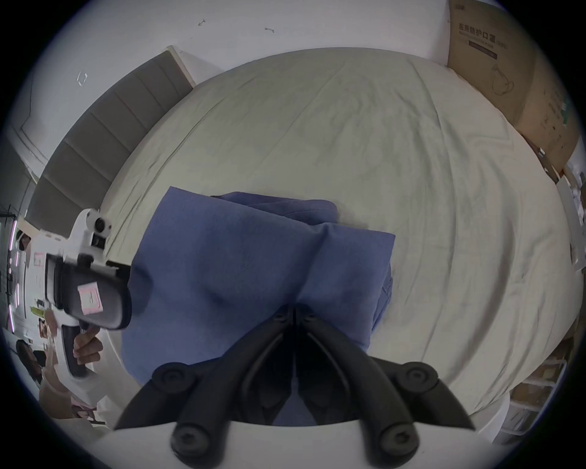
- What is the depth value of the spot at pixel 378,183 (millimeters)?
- The depth is 153 mm.
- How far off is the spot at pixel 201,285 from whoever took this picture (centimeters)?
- 13.6 cm.
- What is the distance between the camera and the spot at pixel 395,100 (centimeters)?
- The camera is 20.4 cm from the spot at pixel 395,100.
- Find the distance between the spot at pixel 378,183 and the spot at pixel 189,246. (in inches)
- It's about 7.4 in.
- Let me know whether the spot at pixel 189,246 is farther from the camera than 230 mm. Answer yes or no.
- No.
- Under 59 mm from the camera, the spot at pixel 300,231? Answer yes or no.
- No.
